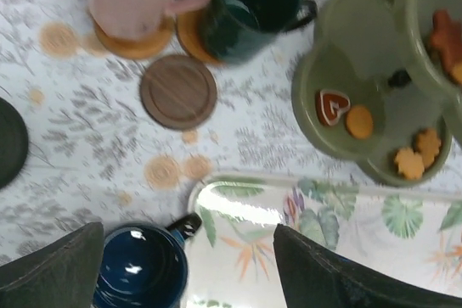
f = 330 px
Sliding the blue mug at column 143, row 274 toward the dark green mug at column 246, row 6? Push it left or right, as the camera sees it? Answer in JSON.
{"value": "right"}
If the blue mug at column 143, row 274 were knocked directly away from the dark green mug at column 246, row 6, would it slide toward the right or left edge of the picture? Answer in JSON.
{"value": "left"}
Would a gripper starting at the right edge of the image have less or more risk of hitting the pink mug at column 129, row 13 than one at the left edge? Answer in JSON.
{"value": "less"}
